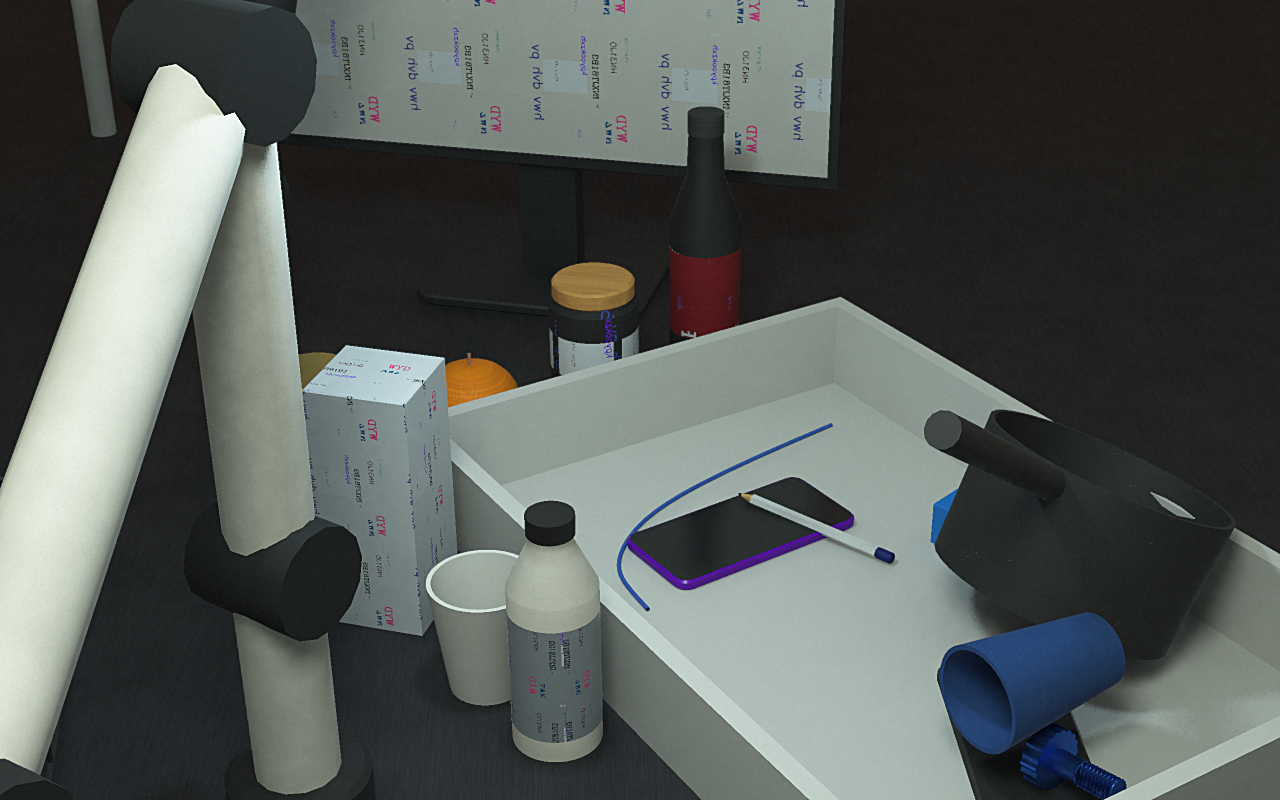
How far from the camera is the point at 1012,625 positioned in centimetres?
124.4

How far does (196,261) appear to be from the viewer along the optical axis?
2.659 feet

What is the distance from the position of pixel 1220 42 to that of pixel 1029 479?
1.530m

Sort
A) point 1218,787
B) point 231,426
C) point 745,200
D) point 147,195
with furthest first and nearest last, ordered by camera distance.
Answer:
point 745,200
point 1218,787
point 231,426
point 147,195

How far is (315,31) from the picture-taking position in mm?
1702

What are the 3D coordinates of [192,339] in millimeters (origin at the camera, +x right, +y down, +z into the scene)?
(-403, -55, 1653)

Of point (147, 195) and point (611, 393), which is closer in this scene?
point (147, 195)

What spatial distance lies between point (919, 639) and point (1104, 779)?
21.0 cm

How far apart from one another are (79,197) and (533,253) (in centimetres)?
54.0

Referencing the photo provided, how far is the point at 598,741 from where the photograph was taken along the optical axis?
3.739 ft

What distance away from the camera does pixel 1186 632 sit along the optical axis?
1.236m

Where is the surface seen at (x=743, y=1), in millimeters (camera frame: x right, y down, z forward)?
(90, -345, 1587)

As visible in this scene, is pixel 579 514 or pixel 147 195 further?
pixel 579 514

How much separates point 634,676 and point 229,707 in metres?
0.265

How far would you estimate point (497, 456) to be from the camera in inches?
55.18

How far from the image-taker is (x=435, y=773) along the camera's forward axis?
44.00 inches

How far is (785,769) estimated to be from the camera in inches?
39.47
